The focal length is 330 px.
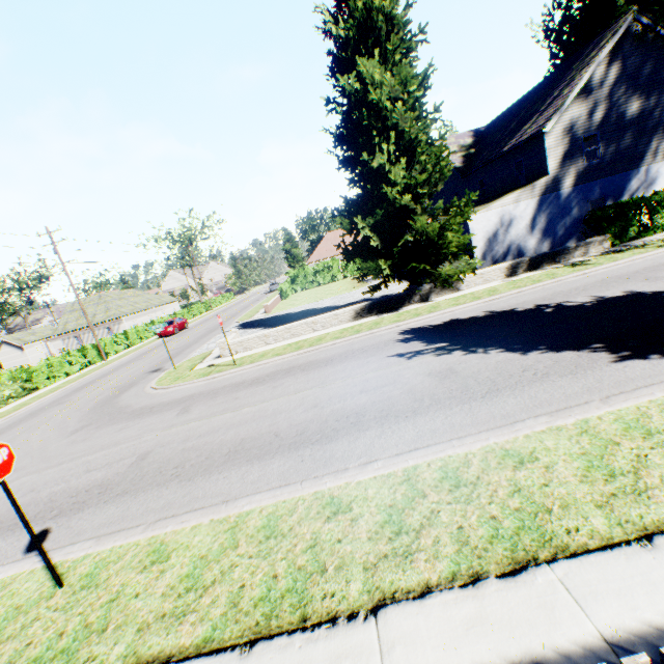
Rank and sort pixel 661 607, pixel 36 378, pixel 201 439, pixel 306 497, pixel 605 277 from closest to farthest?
pixel 661 607, pixel 306 497, pixel 201 439, pixel 605 277, pixel 36 378

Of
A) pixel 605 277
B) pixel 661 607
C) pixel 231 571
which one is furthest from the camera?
pixel 605 277

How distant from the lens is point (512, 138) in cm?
2209

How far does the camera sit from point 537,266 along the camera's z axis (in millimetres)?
16609

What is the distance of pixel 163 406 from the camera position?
39.8ft

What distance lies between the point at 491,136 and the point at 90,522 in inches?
1342

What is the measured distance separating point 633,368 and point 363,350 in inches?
288

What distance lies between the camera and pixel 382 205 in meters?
14.7

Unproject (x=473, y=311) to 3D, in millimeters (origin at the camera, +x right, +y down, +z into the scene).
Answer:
(5499, -786, 12891)

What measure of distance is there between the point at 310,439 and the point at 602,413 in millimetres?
5079

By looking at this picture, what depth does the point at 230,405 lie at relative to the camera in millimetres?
10273

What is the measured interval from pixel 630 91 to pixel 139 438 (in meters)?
28.8

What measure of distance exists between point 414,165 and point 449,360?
10.4 meters

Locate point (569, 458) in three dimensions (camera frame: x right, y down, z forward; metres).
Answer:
(3.18, 1.69, 4.45)

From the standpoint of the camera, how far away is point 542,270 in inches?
637

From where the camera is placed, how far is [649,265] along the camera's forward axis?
12.4 m

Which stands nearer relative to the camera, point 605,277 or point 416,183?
point 605,277

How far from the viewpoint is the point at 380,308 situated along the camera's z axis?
1672 cm

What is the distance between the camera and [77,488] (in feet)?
25.4

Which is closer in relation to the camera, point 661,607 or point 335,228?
point 661,607

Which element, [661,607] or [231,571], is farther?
[231,571]

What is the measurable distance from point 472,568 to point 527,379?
4.62m

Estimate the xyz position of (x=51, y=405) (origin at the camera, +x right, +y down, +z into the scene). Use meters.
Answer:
(-15.19, 3.96, 17.97)
